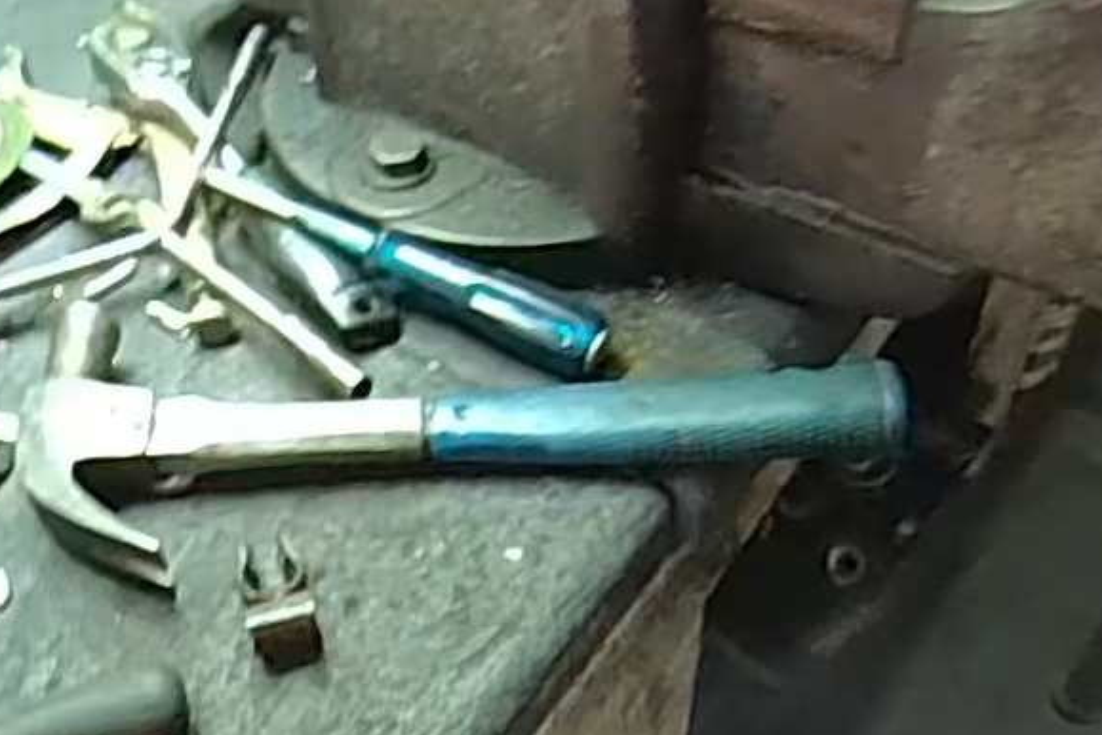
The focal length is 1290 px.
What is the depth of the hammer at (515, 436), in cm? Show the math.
Edge pixels: (11, 458), (902, 441)
True size parallel to the image plane ~ 34.1 cm
Size in pixels = sqrt((902 - 11)**2 + (458 - 441)**2) = 891 px
Depth = focal length * true size / size in pixels = 1290 * 34.1 / 891 = 49.4 cm
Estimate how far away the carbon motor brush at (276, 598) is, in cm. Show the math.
Edge pixels: (275, 540), (303, 669)
True size parallel to the image plane ~ 4.7 cm
Size in pixels = sqrt((303 - 275)**2 + (669 - 540)**2) = 132 px
Depth = focal length * true size / size in pixels = 1290 * 4.7 / 132 = 45.9 cm
